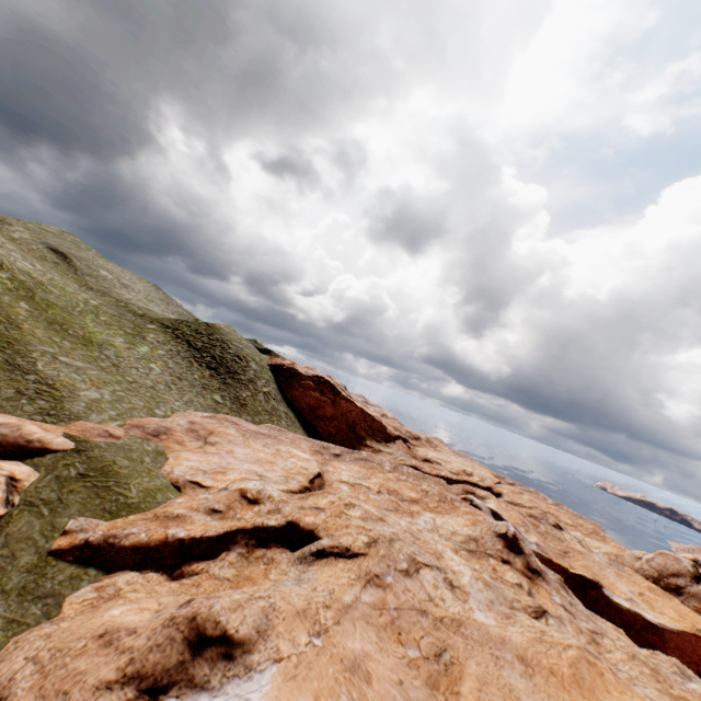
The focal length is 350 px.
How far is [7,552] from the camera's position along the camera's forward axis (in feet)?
50.3

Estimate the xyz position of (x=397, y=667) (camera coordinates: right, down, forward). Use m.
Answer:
(1.99, 13.56, 14.99)

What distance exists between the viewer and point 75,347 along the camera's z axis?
31891 millimetres

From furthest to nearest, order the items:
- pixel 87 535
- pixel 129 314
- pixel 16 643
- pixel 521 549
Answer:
pixel 129 314 → pixel 521 549 → pixel 87 535 → pixel 16 643

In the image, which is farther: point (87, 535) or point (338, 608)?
point (87, 535)

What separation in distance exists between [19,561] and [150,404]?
17350 mm

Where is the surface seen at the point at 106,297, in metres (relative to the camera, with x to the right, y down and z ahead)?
(-37.16, -8.10, 53.44)

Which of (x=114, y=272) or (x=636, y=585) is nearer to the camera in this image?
(x=636, y=585)

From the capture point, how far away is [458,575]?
23.4 metres

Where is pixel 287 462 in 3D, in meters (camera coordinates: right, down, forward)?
(-5.74, 10.22, 31.92)

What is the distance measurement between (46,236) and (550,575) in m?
94.1

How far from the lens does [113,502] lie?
19688mm

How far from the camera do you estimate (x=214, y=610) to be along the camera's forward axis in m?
13.1

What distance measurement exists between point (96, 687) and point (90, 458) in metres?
13.9

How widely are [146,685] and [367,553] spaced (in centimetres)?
1210

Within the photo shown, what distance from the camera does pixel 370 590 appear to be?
1816cm

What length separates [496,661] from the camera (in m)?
17.2

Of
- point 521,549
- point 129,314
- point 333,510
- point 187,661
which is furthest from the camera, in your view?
point 129,314

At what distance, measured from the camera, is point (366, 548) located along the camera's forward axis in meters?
20.9

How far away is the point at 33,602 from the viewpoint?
14.3m

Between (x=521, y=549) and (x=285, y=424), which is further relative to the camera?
(x=285, y=424)

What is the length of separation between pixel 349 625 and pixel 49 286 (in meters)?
47.4

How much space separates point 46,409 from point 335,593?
2183 centimetres
